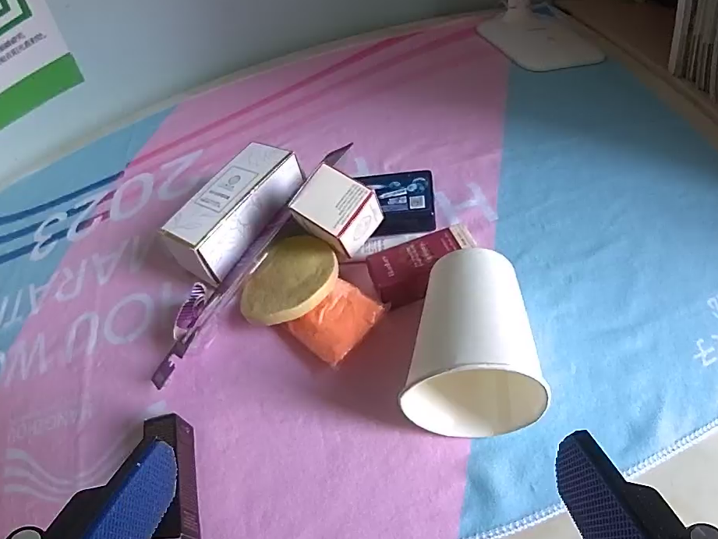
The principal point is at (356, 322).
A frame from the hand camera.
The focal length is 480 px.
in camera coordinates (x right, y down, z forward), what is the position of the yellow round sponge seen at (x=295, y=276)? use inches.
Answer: [-1.8, -0.8, 12.2]
